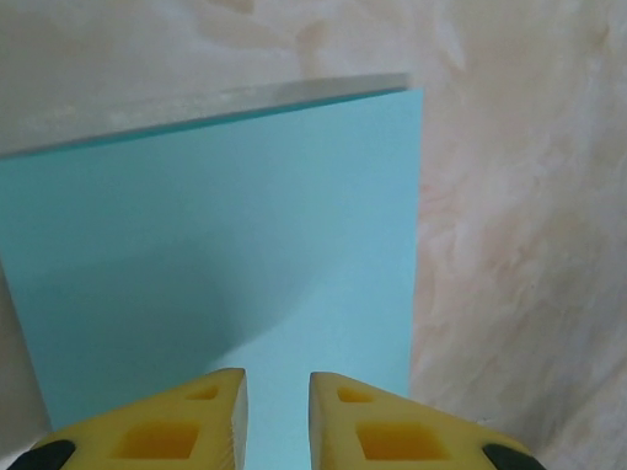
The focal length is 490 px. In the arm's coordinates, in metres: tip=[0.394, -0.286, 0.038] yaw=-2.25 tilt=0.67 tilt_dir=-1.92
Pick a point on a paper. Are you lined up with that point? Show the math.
Paper: pixel (169, 257)
Spot straight below the gripper: (225, 352)
Gap right in the image ≈ -0.012 m
Gap up in the image ≈ 0.025 m
Image right, in the arm's axes = (cos(yaw), sin(yaw)) = (cos(-2.25), sin(-2.25)) = (-0.628, -0.778)
Image up, in the arm's axes = (-sin(yaw), cos(yaw)) = (0.778, -0.628)
Move = gap right × image right + gap up × image up = -0.012 × (-0.628, -0.778) + 0.025 × (0.778, -0.628) = (0.027, -0.006) m
New position = tip + move = (0.394, -0.286) + (0.027, -0.006) = (0.421, -0.292) m
Length of the move = √(0.027² + (-0.006)²) = 0.028 m
Lined up (within 0.02 m)? 0.028 ≥ 0.02, so no
